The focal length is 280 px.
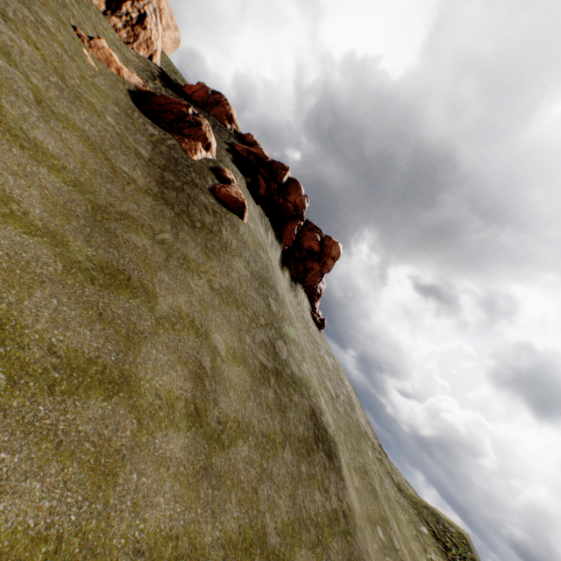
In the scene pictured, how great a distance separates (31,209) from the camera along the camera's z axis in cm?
725

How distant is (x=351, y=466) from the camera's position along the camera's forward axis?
21141 mm

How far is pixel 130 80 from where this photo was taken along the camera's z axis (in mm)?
19688

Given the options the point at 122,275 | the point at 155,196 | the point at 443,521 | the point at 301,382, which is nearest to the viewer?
the point at 122,275

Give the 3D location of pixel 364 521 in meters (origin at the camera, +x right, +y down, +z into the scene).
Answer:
(5.14, 14.77, 17.22)

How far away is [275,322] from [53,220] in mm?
13030

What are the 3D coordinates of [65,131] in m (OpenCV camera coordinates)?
(-7.89, -5.45, 10.28)

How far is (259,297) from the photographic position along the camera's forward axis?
18.2 m

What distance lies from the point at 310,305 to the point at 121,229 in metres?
30.9

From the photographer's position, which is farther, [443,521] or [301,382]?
[443,521]

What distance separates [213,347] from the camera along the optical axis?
11.6 metres

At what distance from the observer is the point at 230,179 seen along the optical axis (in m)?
21.0

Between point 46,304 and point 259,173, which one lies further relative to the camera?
point 259,173

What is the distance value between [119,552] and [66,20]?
24272 mm

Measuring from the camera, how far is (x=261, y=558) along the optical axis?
8.76 m

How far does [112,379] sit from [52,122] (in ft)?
30.7

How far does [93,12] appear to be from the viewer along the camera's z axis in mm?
21453

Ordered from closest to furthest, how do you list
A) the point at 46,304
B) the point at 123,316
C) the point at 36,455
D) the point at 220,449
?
the point at 36,455 → the point at 46,304 → the point at 123,316 → the point at 220,449

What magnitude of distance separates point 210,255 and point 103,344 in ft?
27.0

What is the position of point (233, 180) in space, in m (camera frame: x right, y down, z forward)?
(-3.53, -7.55, 21.09)

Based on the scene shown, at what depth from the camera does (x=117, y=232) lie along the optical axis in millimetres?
9734

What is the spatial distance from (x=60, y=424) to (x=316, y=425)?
530 inches

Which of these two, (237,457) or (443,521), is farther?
(443,521)
